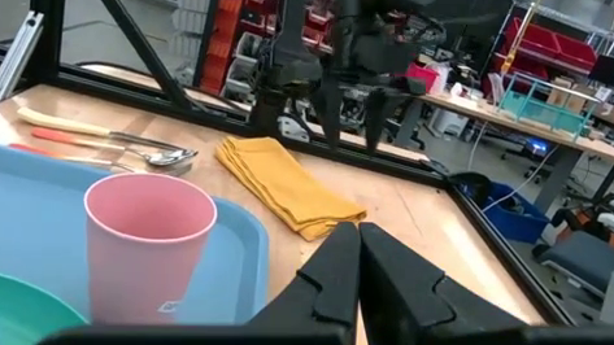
Of pixel (410,82) and pixel (101,116), the more distant from the viewpoint is pixel (101,116).
Of pixel (174,232) and pixel (227,344), the more remote from the camera is pixel (174,232).
The range from the camera to pixel (383,33) is 44.9 centimeters.
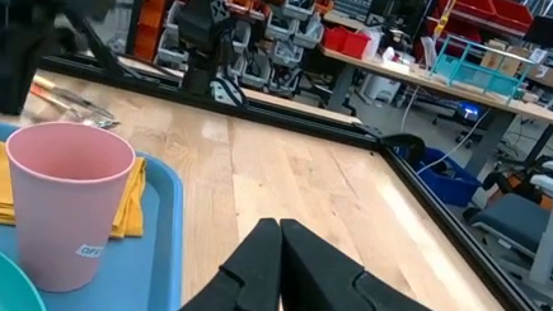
Of pixel (482,81) and pixel (370,102), the more distant from the viewpoint is pixel (370,102).
Of pixel (401,278) and pixel (271,47), the more remote from the camera is pixel (271,47).
The range from the camera to pixel (182,104) is 68.0 centimeters.
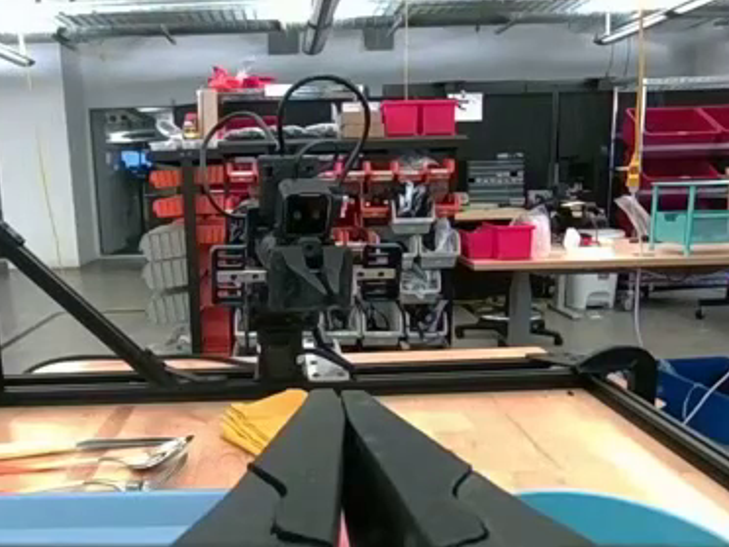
Of pixel (467,295) and pixel (12,14), the more distant from the viewpoint is pixel (12,14).
Of pixel (271,12) and pixel (528,224), the more remote from the camera is pixel (271,12).
The range from the camera to pixel (690,406) is 260.2 centimeters.
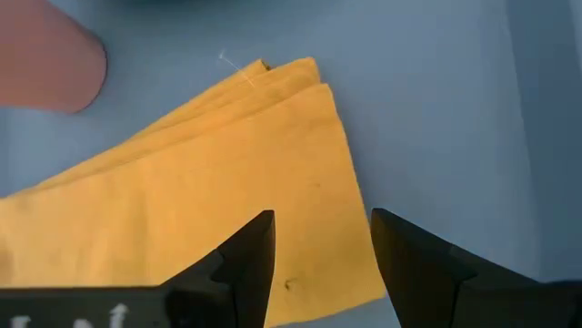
Of pixel (75,213) and pixel (386,176), the more distant from the viewpoint is pixel (75,213).
Of pixel (513,47) and pixel (283,24), the more remote from the camera is pixel (283,24).
The range from the camera to pixel (175,88) is 16.7 centimeters.
